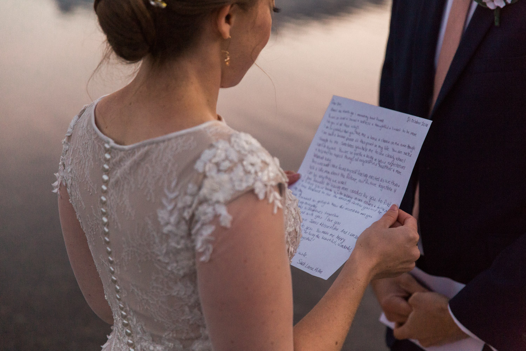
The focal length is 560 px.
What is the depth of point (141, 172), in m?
0.64
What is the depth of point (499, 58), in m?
0.88
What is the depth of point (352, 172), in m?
0.91
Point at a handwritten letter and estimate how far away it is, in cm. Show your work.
Pixel: (353, 178)
Endpoints: (305, 270), (386, 109)
Span in the image = sqrt((386 - 305)^2 + (270 - 109)^2) = 180 px
Real span ≈ 28.3 cm
Depth = focal length * real span / span in the image = 560 * 28.3 / 180 = 88.0 cm
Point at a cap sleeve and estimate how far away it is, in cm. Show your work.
Pixel: (230, 184)
Endpoints: (191, 233), (261, 147)
Span in the image = sqrt((261 - 191)^2 + (233 - 147)^2) = 111 px
Real span ≈ 11.8 cm
Depth = focal length * real span / span in the image = 560 * 11.8 / 111 = 59.5 cm
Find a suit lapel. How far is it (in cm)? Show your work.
Pixel: (466, 50)
Endpoints: (430, 117), (488, 9)
Span in the image = sqrt((488 - 430)^2 + (117 - 9)^2) = 123 px
Real span ≈ 19.7 cm
Depth = focal length * real span / span in the image = 560 * 19.7 / 123 = 89.7 cm
